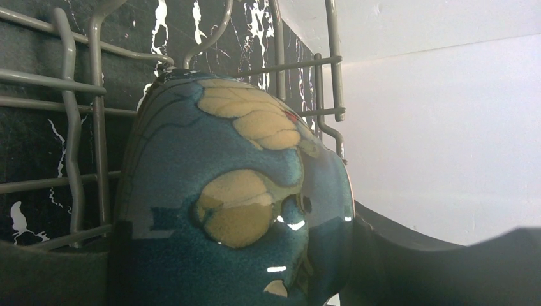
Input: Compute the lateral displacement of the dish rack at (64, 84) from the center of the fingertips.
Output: Left: 7.1 centimeters.
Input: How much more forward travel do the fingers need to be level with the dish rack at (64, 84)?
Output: About 0.7 centimeters.
